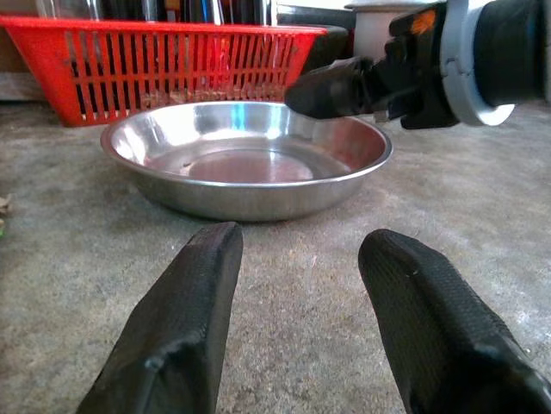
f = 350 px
Question: At which pixel can you see the dish, and how far away, in mm? Write "unknown" for anything that's not in the picture.
Answer: (246, 159), 249 mm

